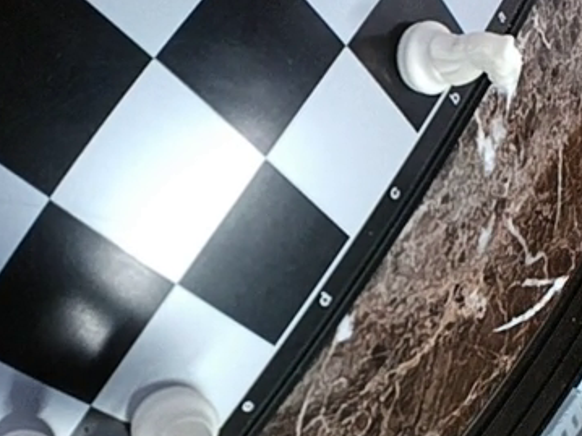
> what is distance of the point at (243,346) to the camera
0.123 m
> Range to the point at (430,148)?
0.141 m
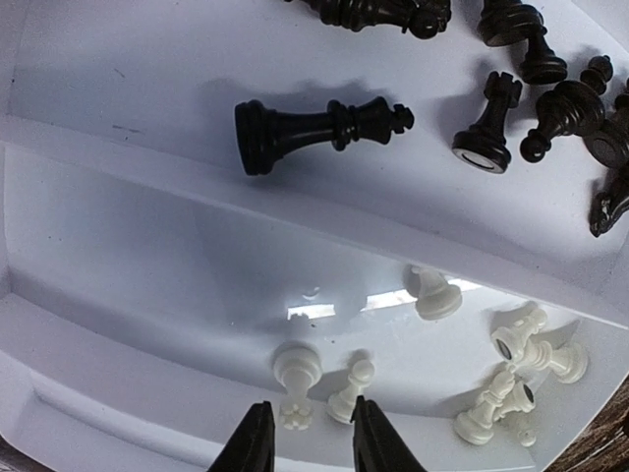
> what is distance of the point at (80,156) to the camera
0.068 m
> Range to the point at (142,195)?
0.097 m
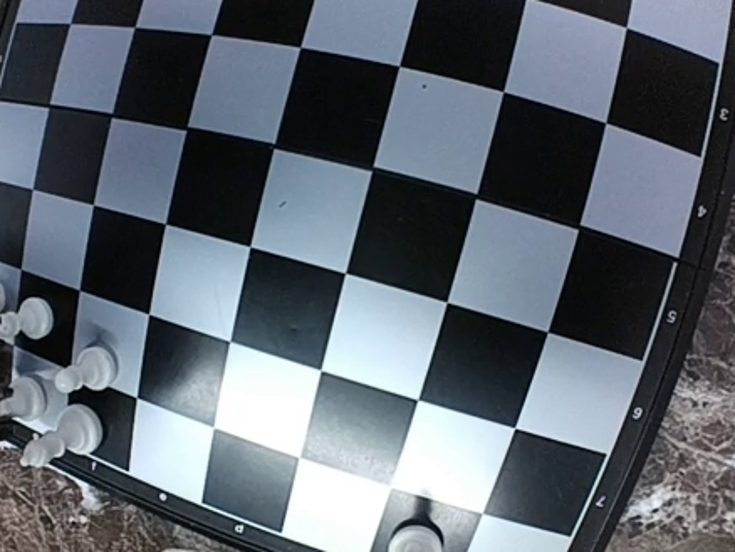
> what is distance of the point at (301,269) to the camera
0.176 m
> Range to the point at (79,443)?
0.187 m
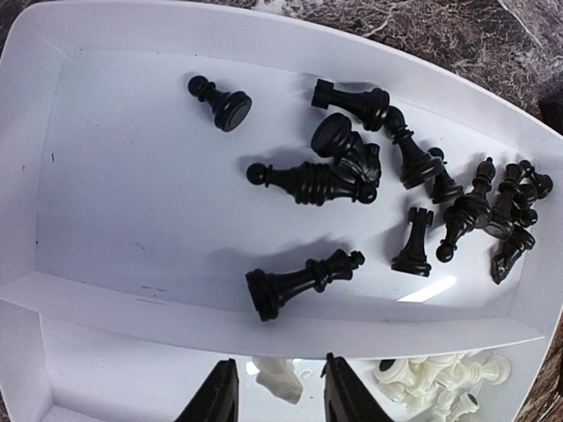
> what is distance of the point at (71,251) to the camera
0.106 m
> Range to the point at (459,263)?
0.129 m
